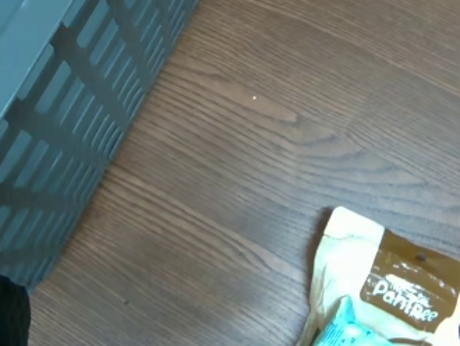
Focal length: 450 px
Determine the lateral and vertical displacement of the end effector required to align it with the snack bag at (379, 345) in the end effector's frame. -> It's 0.101 meters to the right and 0.201 meters down in the gripper's frame.
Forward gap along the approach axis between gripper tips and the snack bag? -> The snack bag is 0.157 meters ahead.
